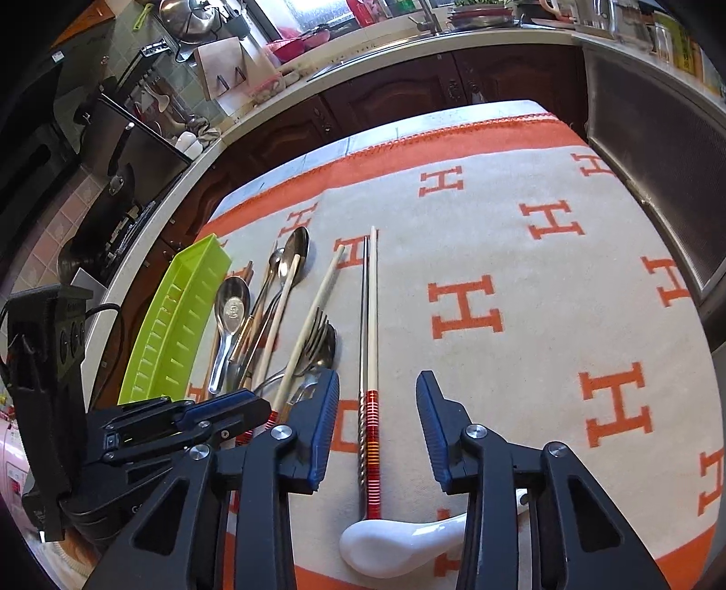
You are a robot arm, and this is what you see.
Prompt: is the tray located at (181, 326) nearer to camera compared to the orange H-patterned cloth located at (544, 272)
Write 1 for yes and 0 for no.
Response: 0

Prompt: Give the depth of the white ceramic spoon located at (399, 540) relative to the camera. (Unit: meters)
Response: Approximately 0.105 m.

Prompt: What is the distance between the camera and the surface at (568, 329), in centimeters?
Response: The camera is 15.0 cm from the surface at (568, 329).

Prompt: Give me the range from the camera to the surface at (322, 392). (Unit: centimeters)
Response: 10.4 cm.

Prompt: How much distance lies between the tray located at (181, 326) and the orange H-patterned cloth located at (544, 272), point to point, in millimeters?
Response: It comes to 369 mm.

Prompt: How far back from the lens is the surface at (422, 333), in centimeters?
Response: Roughly 19.2 cm.

